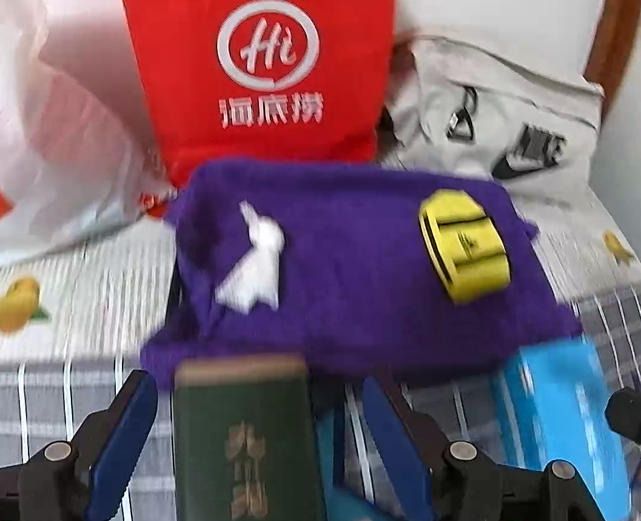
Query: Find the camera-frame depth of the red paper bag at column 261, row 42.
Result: approx. 27.1 centimeters
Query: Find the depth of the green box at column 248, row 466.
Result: approx. 16.8 centimeters
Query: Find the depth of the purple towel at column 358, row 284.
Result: approx. 31.8 centimeters
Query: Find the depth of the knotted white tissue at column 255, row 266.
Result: approx. 29.5 centimeters
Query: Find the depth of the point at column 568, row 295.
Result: approx. 34.8 centimeters
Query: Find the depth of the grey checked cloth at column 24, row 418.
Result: approx. 19.7 centimeters
